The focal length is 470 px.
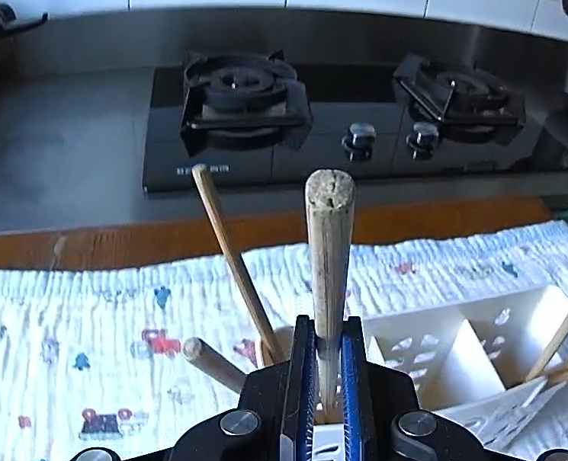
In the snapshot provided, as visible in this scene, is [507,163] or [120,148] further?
[507,163]

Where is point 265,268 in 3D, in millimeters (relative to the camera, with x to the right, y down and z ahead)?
(-18, 38, 470)

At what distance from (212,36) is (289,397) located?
0.94 metres

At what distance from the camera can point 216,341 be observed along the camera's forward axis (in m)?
0.40

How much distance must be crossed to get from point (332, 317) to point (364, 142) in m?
0.61

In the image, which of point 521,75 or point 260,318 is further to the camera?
point 521,75

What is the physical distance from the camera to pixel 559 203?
674 mm

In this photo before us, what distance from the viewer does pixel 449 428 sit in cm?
7.7

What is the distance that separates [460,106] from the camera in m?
0.81

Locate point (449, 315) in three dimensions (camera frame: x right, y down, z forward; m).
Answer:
(0.097, 0.051, 0.264)

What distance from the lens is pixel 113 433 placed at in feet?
1.06

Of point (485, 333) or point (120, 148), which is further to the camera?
point (120, 148)

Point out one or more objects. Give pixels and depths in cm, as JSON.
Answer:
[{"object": "bench cloth", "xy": [20, 390], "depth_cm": 34.0}, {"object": "white holder", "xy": [466, 352], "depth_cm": 27.0}]

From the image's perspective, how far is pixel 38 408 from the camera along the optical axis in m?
0.33

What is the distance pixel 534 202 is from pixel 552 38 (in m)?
0.73

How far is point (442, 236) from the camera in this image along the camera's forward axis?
1.766ft

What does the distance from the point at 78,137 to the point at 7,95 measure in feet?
0.93

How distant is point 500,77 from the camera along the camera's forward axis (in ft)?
3.47
